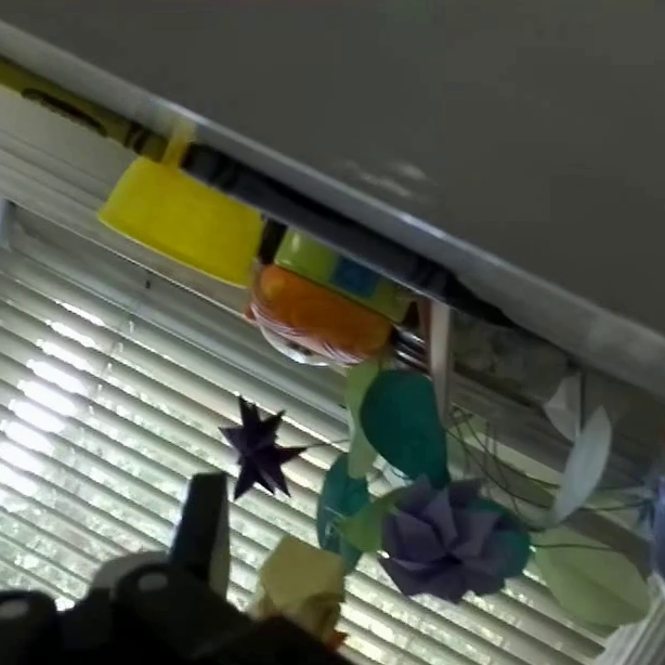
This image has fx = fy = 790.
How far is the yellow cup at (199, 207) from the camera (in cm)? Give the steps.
Real size ~ 5.1 cm
Opposite edges: (126, 171), (259, 237)
Size in the image = sqrt((259 - 126)**2 + (237 - 171)**2) = 148 px
Distance from the camera = focal length * real size / size in the image = 790 * 5.1 / 148 = 27.2 cm
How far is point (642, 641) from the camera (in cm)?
57.8
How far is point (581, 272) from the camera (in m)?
0.132
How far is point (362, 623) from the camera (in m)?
0.633
